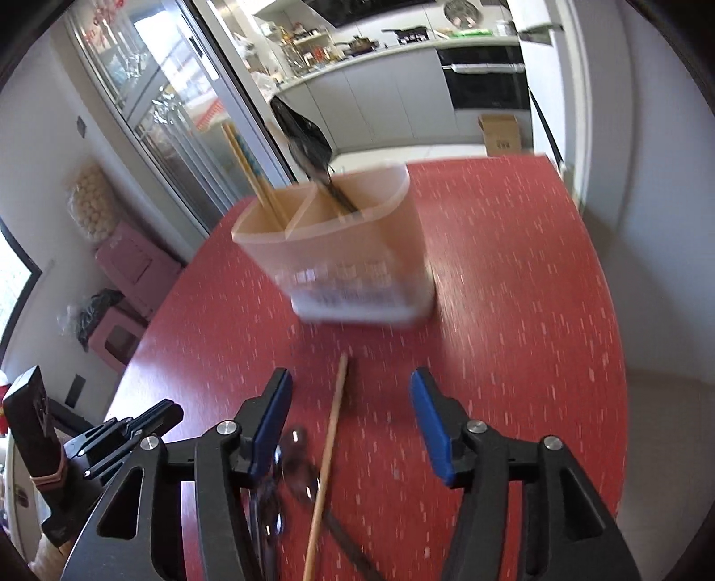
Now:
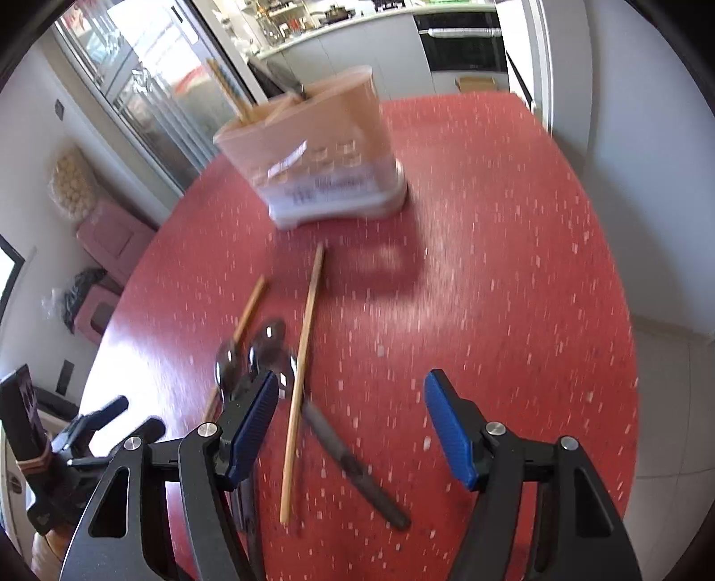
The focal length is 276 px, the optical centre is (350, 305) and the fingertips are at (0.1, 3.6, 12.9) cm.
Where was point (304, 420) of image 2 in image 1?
[324, 525]
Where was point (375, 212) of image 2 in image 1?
[400, 323]
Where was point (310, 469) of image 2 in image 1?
[328, 561]
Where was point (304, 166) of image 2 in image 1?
[330, 279]
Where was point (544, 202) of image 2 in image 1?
[570, 318]
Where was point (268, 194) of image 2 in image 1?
[291, 292]
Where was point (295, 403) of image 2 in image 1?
[318, 511]
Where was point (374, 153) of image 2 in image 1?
[404, 272]
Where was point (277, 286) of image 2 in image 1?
[300, 392]
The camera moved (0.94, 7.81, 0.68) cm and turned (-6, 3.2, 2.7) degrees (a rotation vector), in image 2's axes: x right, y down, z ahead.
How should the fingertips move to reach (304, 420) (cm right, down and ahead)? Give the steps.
In image 1: (324, 525)
Lens distortion: too large to triangulate
Depth ≈ 18.2 cm
Right of the camera ≈ -3.3 cm
Down from the camera ≈ 8.1 cm
Offset = (right, down, depth) - fingertips = (-3.3, 8.1, 18.2) - (0.1, 3.6, 12.9) = (-3.4, 4.5, 5.3) cm
Would the fingertips close on that exact spot? no
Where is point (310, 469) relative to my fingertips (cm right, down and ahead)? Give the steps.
In image 1: (328, 561)
Lens distortion: too large to triangulate
Depth ≈ 16.2 cm
Right of the camera ≈ -2.7 cm
Down from the camera ≈ 11.1 cm
Offset = (right, down, depth) - fingertips = (-2.7, 11.1, 16.2) - (0.1, 3.6, 12.9) = (-2.8, 7.5, 3.3) cm
Would the fingertips close on that exact spot? no
